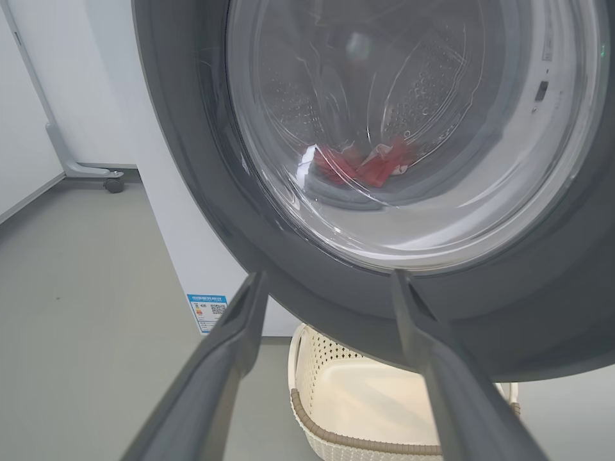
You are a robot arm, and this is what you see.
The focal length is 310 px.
In camera coordinates, point (x=61, y=426) has a depth of 41 centimetres.
Point (x=221, y=262) has a depth from the camera of 49 centimetres.
The range from the camera to point (x=21, y=436) is 39 centimetres.
The scene depth at point (x=190, y=277) is 51 centimetres.
Seen from the camera, point (x=159, y=338) lies at a depth of 53 centimetres.
Point (x=131, y=401) lies at roughly 45 centimetres from the camera.
